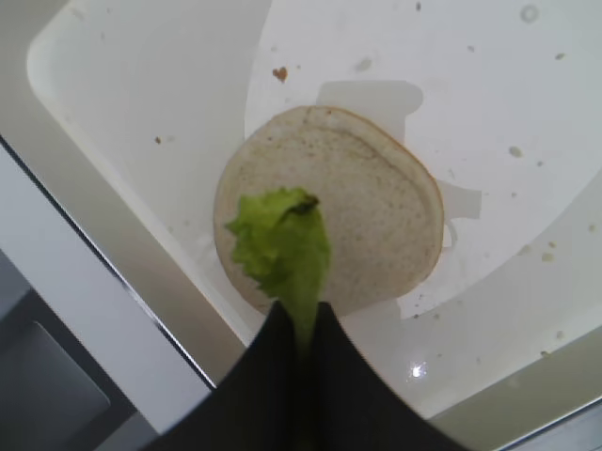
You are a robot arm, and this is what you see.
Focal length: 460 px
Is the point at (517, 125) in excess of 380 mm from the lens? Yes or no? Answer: no
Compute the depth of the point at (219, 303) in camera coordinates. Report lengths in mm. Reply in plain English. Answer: The distance from the camera to the point at (219, 303) is 208 mm.
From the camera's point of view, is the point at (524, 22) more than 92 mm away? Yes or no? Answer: yes
